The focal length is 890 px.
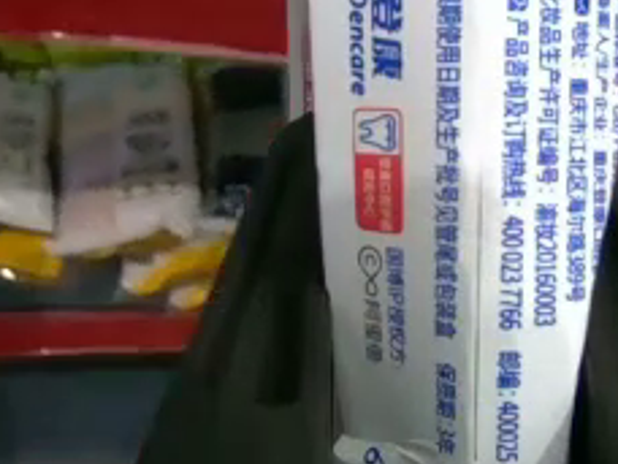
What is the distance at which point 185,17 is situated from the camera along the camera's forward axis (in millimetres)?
424

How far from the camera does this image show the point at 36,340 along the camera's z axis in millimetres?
767

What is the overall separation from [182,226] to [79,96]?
6.66 inches

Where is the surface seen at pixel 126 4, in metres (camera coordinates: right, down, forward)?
(-0.086, -0.106, 0.413)

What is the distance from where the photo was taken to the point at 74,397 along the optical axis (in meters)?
1.129

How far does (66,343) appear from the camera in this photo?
0.777 m

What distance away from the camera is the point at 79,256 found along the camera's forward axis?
0.779 meters

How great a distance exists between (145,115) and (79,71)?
0.089 m

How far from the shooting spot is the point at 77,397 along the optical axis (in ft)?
3.706

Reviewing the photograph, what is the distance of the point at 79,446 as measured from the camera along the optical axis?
1.110m

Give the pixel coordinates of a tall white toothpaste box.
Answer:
[478, 63]

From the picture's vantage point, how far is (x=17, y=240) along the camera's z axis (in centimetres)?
75.8

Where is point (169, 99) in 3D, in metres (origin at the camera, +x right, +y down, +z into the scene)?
(-0.125, -0.118, 0.791)
